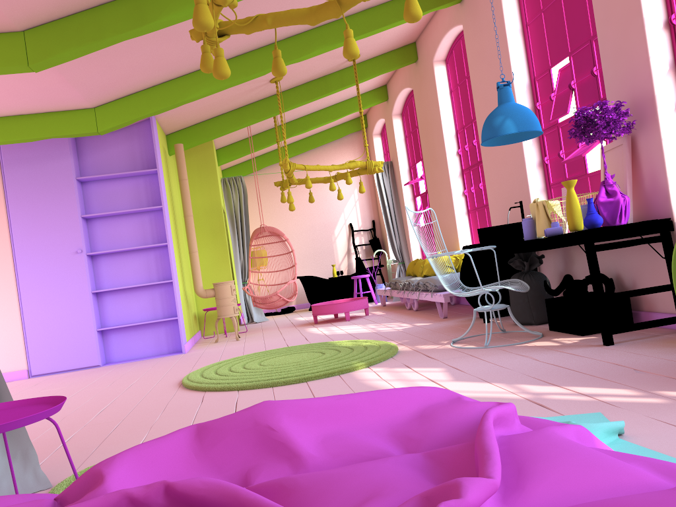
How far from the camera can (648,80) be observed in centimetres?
424

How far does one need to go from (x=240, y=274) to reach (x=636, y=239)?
7.76 meters

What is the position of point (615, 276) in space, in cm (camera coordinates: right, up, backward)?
(235, -14, -495)

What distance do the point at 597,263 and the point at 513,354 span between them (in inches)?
33.9

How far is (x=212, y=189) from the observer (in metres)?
9.59

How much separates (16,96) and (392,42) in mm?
5190

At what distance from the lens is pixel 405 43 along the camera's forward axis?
9042mm

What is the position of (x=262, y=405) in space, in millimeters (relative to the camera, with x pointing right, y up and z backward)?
(-177, -341, -1374)

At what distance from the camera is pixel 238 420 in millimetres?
1351

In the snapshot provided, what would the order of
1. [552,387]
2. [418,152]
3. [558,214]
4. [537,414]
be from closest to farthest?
[537,414] < [552,387] < [558,214] < [418,152]

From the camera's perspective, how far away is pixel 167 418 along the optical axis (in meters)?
3.73

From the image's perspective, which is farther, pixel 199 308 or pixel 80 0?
pixel 199 308

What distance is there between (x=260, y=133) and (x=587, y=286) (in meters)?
7.06

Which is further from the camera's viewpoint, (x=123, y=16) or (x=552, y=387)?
(x=123, y=16)

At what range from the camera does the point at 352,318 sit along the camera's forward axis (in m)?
8.91

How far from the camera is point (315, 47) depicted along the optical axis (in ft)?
22.5

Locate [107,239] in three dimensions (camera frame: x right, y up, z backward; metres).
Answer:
(-2.93, 0.27, -7.46)

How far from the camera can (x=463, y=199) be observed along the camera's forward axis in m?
8.54

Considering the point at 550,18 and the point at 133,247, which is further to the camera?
the point at 133,247

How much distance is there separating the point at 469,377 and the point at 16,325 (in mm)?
5784

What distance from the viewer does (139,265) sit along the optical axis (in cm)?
750

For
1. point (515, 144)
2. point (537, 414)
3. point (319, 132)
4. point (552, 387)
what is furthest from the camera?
point (319, 132)

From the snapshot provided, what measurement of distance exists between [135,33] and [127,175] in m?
3.03
